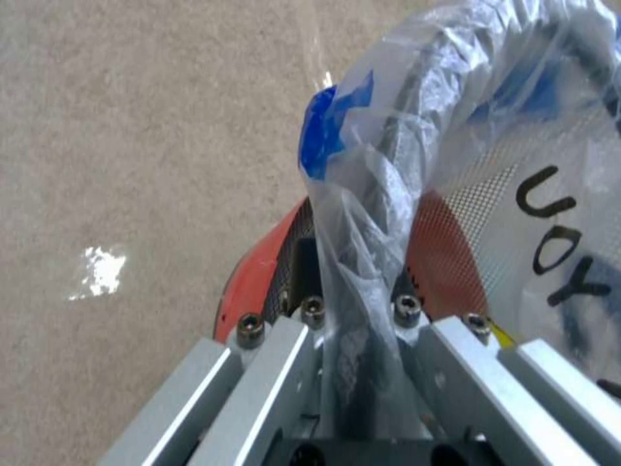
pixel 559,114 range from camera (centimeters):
13.9
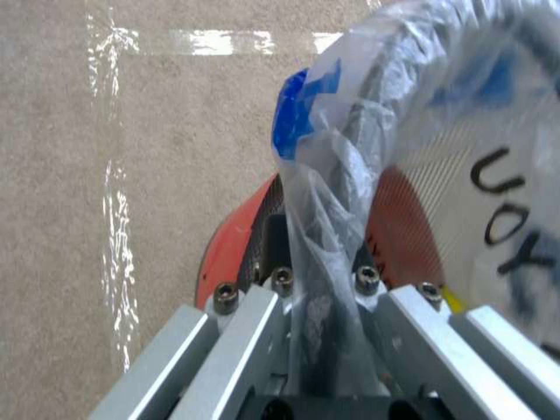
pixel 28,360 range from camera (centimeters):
36.6
